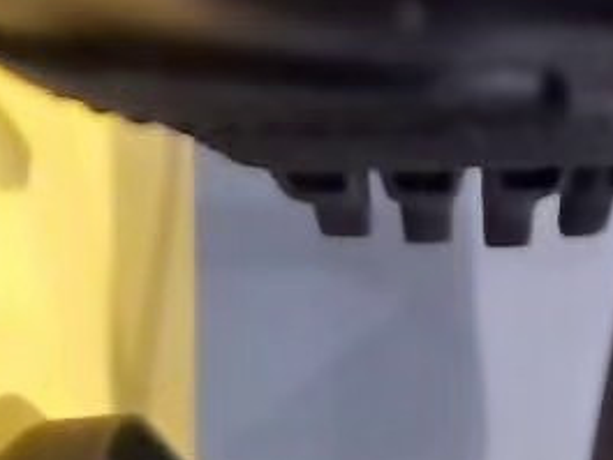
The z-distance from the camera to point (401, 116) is 6 centimeters.
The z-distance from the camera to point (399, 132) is 7 centimeters.
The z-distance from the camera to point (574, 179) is 9 centimeters.
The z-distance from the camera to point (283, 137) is 7 centimeters.
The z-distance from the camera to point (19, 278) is 27 centimeters.
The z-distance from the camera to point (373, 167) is 8 centimeters.
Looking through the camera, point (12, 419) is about 25 centimeters away.
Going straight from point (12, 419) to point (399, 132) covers 23 centimeters.
